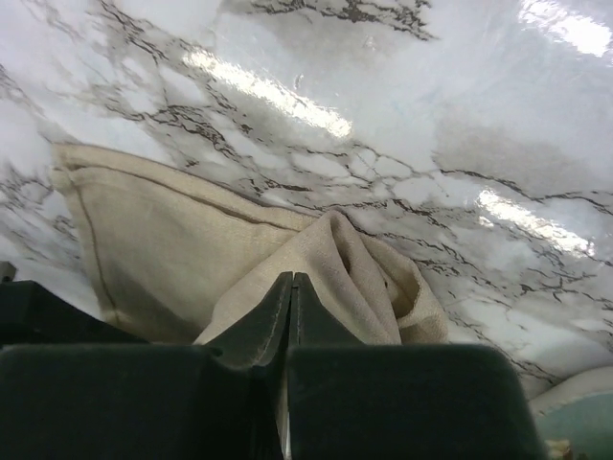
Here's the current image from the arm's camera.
fingertip distance (the tan woven cloth napkin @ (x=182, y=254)): 9 cm
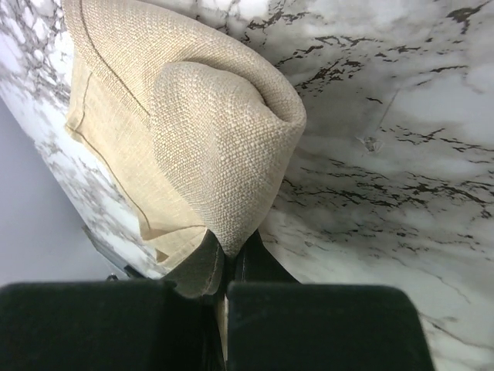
fingertip distance (the tan woven cloth napkin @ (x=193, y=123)): 7 cm
